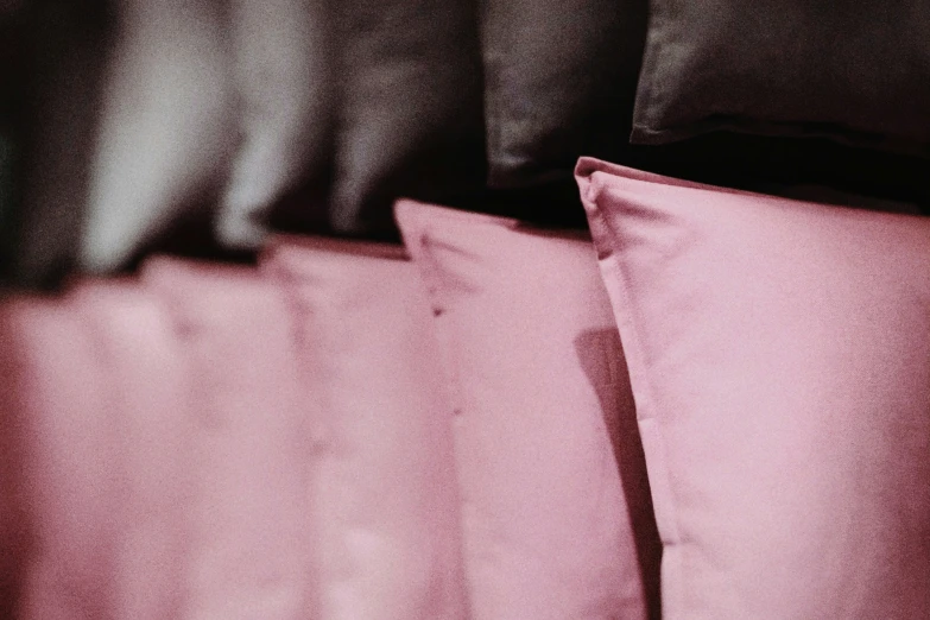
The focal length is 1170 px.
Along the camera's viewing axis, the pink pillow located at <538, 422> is 100.2 centimeters out.
